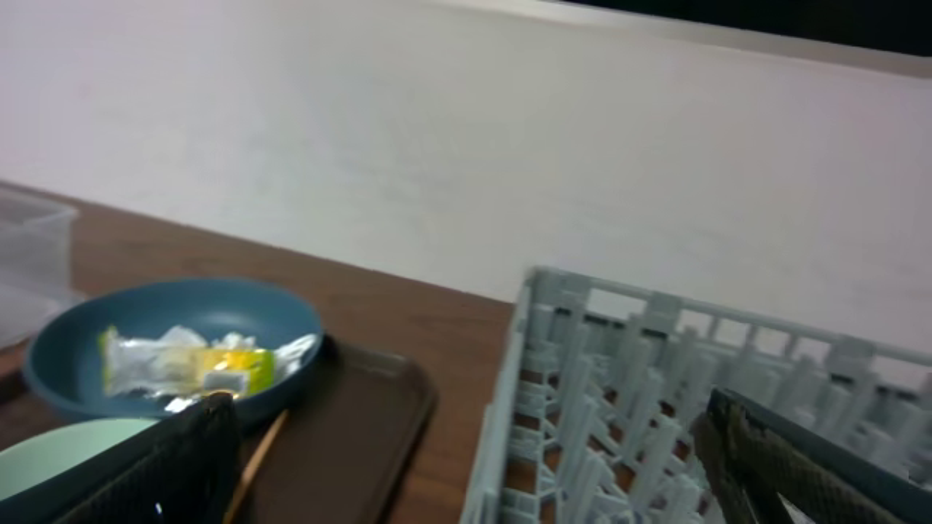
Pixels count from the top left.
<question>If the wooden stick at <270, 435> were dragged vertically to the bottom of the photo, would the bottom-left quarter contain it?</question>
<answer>yes</answer>
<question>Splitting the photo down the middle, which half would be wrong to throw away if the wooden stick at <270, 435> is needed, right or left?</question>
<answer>left</answer>
